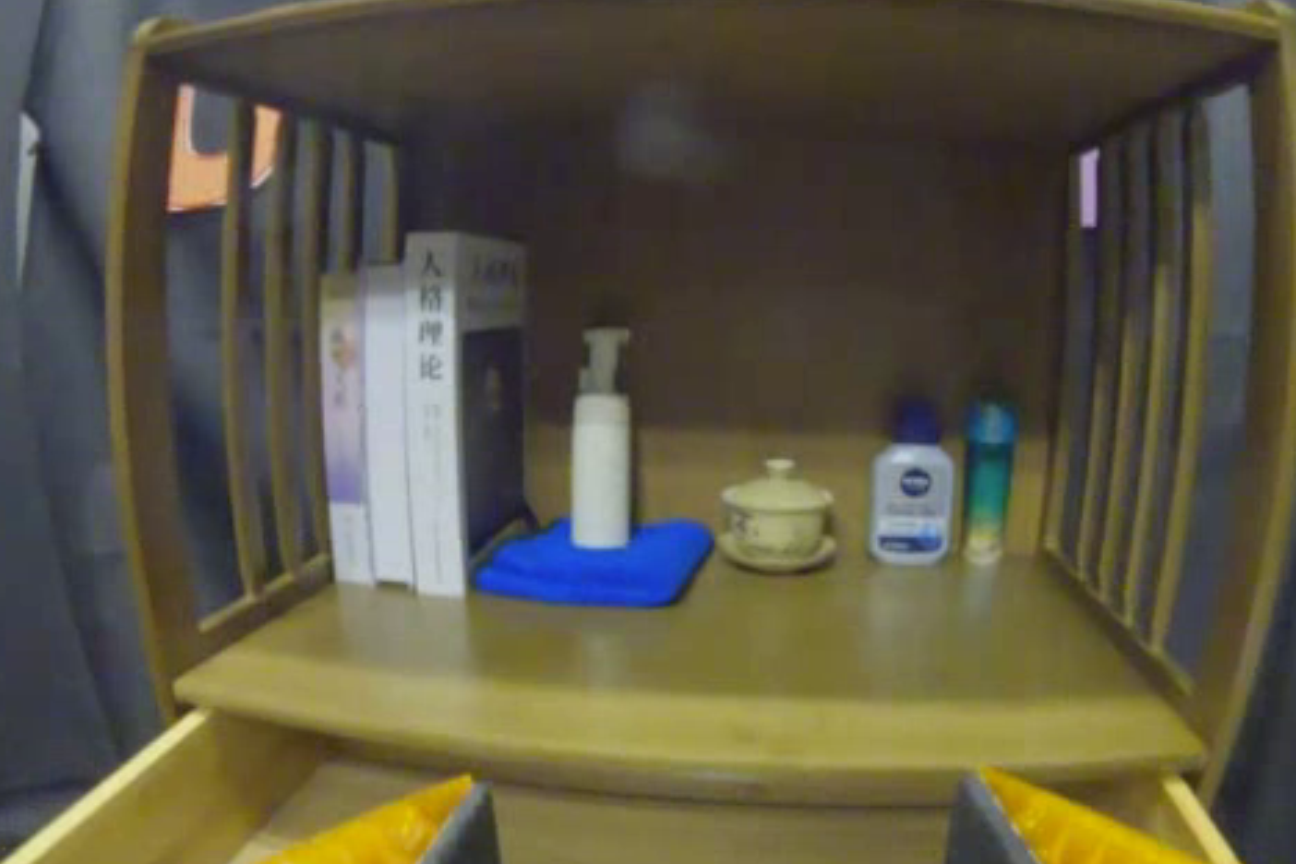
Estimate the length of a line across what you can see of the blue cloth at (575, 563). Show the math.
True size ≈ 15.2 cm
Opposite edges: (486, 563), (702, 563)
Apparent size = 702 − 486 = 216 px
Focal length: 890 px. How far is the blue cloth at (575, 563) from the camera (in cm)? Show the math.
Depth = focal length × true size / apparent size = 890 × 15.2 / 216 = 62.6 cm
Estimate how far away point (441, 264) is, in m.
0.541
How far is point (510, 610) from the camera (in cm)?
55.6
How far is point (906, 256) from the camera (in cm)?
67.4
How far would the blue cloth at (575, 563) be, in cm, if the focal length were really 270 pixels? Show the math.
Depth = focal length × true size / apparent size = 270 × 15.2 / 216 = 19.0 cm
